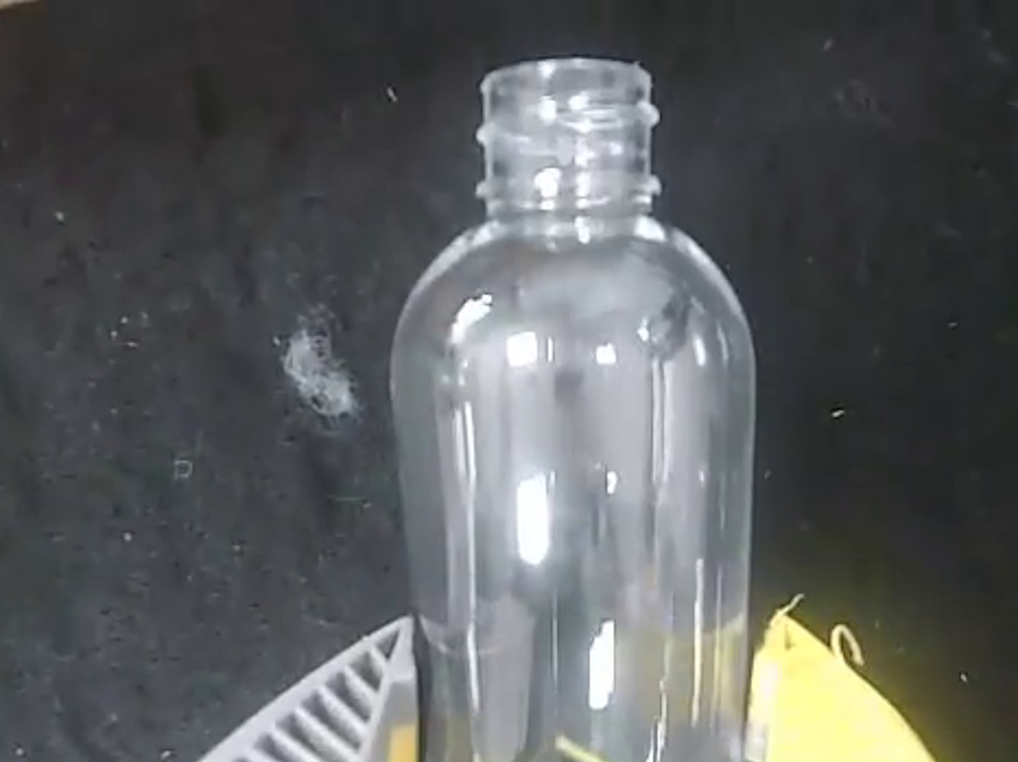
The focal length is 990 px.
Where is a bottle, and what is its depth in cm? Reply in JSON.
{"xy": [575, 365], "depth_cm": 10.7}
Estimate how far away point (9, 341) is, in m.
0.153
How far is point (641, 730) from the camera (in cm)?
11.5
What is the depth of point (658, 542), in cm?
11.2
